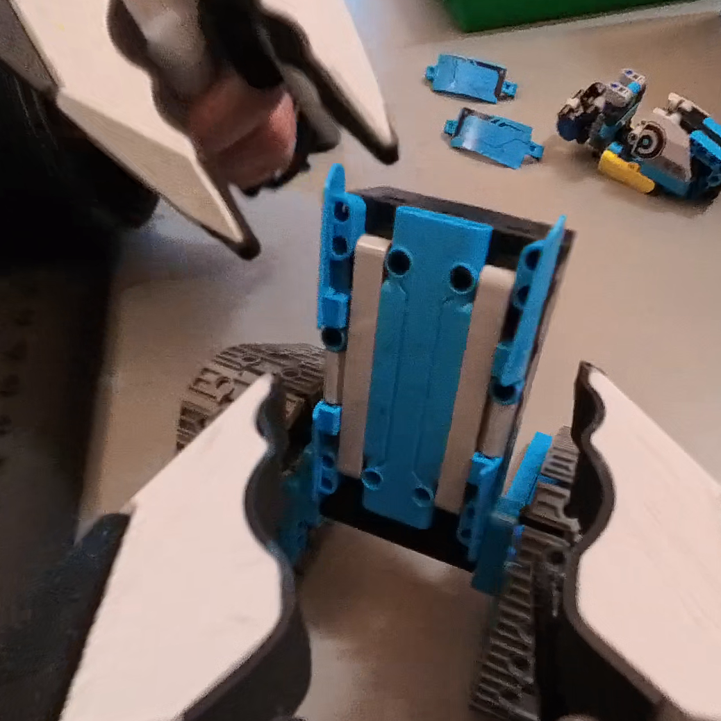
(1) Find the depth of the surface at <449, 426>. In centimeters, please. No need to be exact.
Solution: Its depth is about 14 cm.
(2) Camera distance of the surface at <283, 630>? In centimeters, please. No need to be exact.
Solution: The depth is 7 cm.
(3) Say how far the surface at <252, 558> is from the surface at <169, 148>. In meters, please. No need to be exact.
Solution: Roughly 0.11 m in a straight line.
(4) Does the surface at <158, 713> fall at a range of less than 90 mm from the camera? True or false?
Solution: True.
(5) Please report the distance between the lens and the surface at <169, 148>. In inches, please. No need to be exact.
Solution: It's about 6 in away.
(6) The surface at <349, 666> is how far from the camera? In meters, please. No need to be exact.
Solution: The surface at <349, 666> sits about 0.20 m away.
